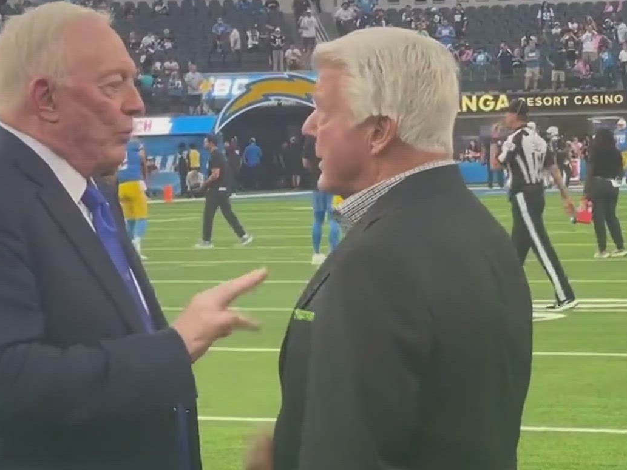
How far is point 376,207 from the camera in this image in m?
3.32

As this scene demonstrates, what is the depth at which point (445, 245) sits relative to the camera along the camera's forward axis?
10.6 ft

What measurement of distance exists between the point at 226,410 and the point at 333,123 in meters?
8.26

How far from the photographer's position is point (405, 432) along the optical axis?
3128 millimetres

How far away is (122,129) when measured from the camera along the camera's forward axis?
3.61 meters

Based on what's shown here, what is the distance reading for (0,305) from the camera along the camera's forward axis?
325 centimetres

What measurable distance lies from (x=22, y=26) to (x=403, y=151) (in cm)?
83

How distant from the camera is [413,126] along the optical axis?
131 inches

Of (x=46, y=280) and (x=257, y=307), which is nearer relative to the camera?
(x=46, y=280)

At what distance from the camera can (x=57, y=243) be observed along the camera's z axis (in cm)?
342

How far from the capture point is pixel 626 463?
912 centimetres

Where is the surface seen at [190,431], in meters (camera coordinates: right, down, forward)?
(-0.27, 0.43, 3.75)

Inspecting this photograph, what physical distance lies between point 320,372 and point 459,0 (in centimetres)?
6136

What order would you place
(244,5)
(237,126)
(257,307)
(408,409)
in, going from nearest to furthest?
(408,409) → (257,307) → (237,126) → (244,5)

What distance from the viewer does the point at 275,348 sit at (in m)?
14.9

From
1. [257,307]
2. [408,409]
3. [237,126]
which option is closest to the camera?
[408,409]

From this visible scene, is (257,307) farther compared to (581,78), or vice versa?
(581,78)

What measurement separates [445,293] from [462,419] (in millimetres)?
244

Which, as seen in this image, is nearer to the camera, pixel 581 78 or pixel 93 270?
pixel 93 270

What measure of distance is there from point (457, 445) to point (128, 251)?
3.26 feet

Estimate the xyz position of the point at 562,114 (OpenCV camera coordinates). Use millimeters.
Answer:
(7539, -3656, 51723)

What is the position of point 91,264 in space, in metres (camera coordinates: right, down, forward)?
(-0.44, 0.06, 3.46)

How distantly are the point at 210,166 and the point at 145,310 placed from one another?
80.8ft
